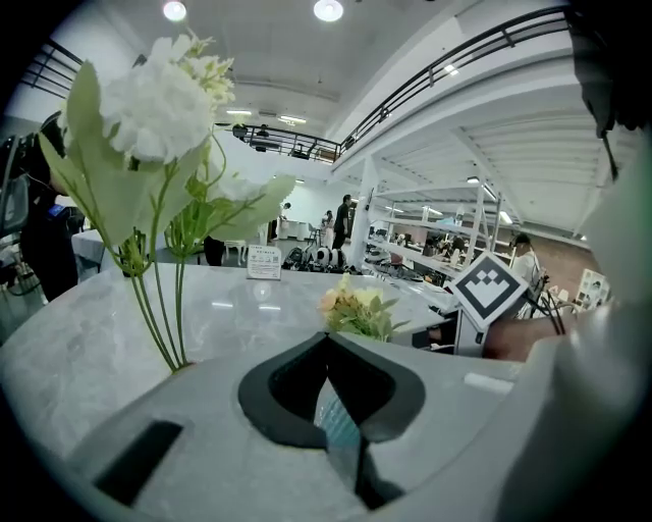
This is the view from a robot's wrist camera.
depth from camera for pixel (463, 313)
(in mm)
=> 126 mm.
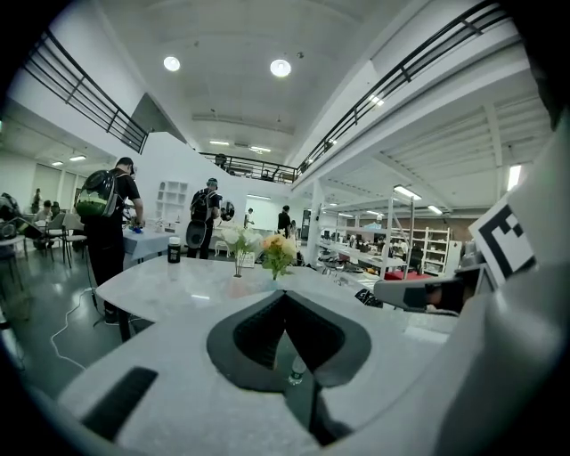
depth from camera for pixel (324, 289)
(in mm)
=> 685 mm.
